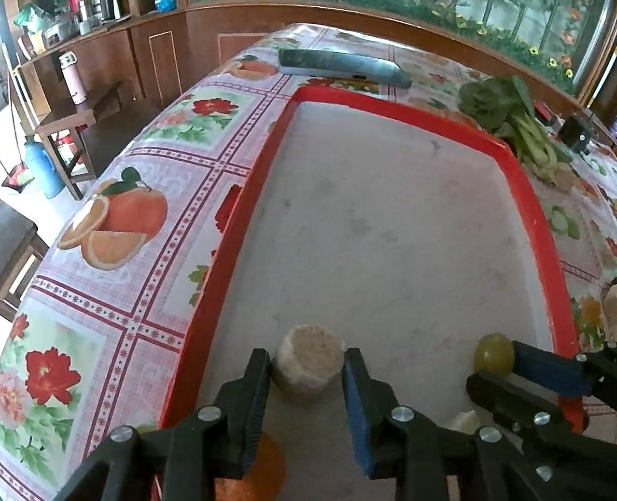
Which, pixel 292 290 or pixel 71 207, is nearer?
pixel 292 290

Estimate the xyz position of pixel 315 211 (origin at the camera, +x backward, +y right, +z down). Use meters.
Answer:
(-0.181, 0.004, -0.024)

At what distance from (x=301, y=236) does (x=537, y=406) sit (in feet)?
0.490

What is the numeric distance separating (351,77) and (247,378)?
341 millimetres

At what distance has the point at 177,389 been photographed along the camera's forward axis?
9.6 cm

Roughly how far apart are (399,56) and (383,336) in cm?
45.7

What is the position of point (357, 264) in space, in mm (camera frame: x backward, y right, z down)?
(-162, 27, 7)

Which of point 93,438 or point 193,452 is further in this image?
point 93,438

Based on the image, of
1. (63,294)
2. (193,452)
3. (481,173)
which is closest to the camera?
(193,452)

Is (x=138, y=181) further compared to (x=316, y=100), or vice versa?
(x=316, y=100)

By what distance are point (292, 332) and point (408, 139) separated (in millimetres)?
208

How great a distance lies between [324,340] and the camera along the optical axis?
11.1 centimetres

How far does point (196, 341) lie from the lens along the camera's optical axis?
0.363ft

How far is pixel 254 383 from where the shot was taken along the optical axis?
0.296 feet

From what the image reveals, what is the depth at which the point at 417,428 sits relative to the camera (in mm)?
66

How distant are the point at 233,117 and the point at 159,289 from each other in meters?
0.167

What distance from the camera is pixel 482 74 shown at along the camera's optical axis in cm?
43.0

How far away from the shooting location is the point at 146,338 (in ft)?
0.415

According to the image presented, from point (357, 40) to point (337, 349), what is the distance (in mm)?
516

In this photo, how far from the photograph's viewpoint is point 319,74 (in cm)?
30.6

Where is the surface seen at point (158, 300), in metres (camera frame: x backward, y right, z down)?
(-0.138, -0.078, 0.024)

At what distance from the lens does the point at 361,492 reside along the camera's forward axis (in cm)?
9.6

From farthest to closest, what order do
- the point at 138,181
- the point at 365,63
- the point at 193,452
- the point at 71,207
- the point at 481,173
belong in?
the point at 71,207, the point at 365,63, the point at 481,173, the point at 138,181, the point at 193,452
